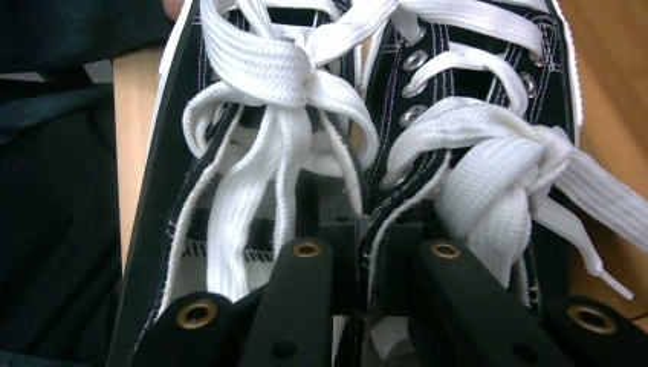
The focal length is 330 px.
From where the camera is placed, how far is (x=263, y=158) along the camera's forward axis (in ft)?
0.307

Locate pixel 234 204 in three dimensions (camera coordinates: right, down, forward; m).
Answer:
(-0.026, 0.006, 0.096)

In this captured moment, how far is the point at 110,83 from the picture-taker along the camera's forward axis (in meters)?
0.404

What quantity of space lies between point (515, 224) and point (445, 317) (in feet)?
0.126

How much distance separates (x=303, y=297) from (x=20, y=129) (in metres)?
0.429

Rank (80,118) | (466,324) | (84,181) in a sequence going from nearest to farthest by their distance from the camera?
(466,324) → (84,181) → (80,118)

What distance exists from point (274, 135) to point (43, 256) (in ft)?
1.146

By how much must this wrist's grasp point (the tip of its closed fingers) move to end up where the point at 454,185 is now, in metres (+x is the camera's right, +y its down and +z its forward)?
(0.027, -0.006, -0.021)

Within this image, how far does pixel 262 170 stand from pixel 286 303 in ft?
0.146

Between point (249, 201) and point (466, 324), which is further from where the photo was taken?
point (249, 201)

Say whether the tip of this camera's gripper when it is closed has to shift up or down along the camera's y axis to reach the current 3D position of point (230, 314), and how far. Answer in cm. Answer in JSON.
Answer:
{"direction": "down", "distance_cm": 1.7}

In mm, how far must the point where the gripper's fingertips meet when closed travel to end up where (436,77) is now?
59

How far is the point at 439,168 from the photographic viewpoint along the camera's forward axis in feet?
0.306

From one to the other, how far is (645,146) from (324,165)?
0.388 metres

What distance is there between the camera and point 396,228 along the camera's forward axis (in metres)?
0.084

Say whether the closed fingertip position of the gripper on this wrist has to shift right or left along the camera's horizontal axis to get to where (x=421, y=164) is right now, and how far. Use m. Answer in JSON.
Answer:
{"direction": "right", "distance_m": 0.020}

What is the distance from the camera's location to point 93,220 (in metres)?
0.338

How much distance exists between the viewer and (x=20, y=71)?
1.202 feet

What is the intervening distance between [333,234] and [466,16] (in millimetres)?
105

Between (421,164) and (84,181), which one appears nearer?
(421,164)

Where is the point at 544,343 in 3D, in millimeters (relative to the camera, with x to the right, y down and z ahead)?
(34, 25, 51)

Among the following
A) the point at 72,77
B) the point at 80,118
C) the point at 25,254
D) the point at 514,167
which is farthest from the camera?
the point at 72,77

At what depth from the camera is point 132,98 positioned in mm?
364

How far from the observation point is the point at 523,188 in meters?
0.088

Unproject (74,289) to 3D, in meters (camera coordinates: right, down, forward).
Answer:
(-0.243, 0.104, 0.321)

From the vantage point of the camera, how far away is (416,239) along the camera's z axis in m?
0.084

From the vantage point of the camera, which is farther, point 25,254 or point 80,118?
point 80,118
